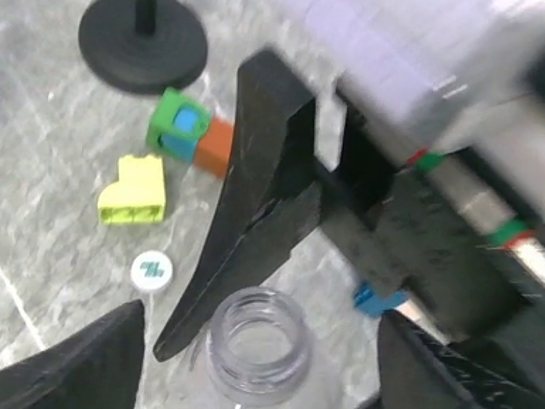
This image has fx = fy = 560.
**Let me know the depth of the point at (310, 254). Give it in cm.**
45.5 centimetres

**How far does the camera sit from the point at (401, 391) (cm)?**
11.1 centimetres

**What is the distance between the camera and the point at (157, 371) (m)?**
0.388 metres

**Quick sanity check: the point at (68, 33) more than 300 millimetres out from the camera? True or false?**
True

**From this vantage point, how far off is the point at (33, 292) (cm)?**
39.1 centimetres

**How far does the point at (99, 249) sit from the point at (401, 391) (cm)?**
34.2 centimetres

